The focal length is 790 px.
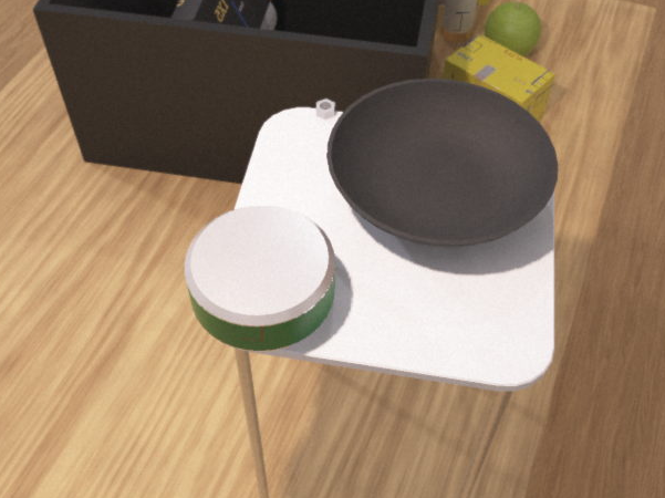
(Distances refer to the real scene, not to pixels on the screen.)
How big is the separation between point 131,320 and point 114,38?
29.2 centimetres

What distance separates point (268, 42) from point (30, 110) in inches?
16.32

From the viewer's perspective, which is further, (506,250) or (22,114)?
(22,114)

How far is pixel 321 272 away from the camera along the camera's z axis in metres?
0.436

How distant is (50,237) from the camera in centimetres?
89.7

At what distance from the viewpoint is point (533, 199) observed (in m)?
0.490

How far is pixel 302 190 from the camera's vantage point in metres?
0.520

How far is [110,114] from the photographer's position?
897 mm

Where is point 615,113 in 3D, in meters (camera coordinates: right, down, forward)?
(0.369, -0.176, 1.034)

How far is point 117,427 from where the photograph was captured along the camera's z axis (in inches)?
29.74

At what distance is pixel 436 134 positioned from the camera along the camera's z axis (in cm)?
54.5

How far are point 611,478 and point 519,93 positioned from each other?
790mm

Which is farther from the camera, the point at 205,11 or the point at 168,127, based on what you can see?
the point at 168,127

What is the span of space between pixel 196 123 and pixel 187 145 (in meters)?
0.040

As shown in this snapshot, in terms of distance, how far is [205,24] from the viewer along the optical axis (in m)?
0.784

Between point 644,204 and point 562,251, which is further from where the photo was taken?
point 644,204

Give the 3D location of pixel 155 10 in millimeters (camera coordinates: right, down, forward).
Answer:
(-247, -332, 1102)
